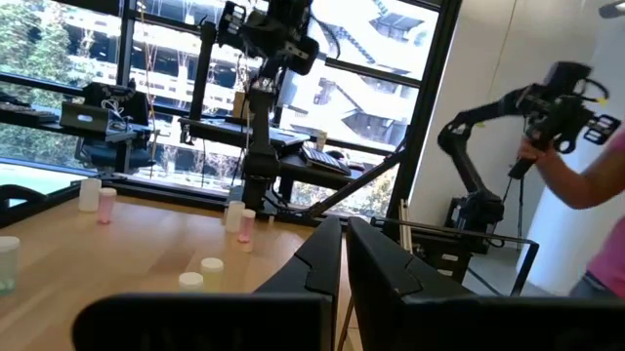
Looking at this frame, should the TCP go left to align with the round white cap at pixel x=10, y=242? Yes
Given the gripper's current pointing direction, how far ahead of the fingertips is the round white cap at pixel x=10, y=242? Tell me briefly. That'd be 8.4 in.
In the wrist cam, what up/down offset separates the end effector's pointing axis from the round white cap at pixel x=10, y=242? Tell me briefly. The round white cap at pixel x=10, y=242 is 5.3 in down.
